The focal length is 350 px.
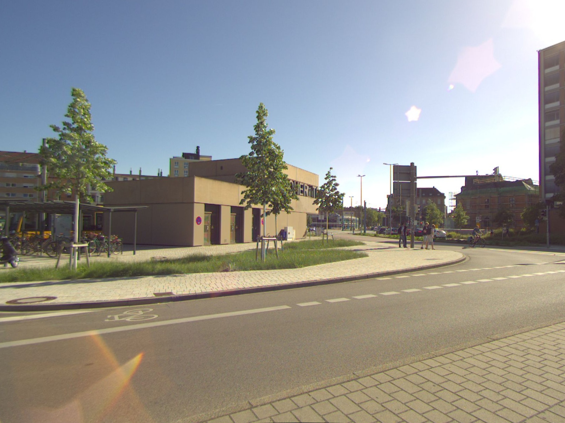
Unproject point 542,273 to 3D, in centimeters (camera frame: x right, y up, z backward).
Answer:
(772, -176, -984)

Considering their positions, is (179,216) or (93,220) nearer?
(179,216)

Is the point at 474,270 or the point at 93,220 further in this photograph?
the point at 93,220

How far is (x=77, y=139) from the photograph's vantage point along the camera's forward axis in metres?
12.0

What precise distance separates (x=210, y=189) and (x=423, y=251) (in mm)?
15051

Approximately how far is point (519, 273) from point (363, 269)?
4547mm

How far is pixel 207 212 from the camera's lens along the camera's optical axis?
24.9 metres

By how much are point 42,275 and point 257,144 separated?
788cm

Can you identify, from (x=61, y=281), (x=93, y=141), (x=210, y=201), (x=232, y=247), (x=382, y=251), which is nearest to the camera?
(x=61, y=281)

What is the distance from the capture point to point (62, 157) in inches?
464

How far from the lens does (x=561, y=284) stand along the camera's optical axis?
775cm

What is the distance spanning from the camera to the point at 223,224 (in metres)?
26.5

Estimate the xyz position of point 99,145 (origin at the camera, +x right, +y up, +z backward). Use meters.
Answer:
(-6.11, 2.14, -12.07)

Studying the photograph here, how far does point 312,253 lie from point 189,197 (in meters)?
11.3

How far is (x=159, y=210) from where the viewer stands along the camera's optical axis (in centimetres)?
2506

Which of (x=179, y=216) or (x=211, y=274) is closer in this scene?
(x=211, y=274)

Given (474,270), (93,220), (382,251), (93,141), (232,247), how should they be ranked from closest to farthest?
(474,270) < (93,141) < (382,251) < (232,247) < (93,220)

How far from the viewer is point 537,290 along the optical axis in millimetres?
7123

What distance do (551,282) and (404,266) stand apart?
13.4 ft

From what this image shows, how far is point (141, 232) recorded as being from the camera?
2577 centimetres

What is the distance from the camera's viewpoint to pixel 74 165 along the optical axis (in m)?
11.5

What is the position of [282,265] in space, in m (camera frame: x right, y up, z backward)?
(0.02, -1.82, -12.17)

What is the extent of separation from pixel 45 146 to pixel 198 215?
12.9 metres
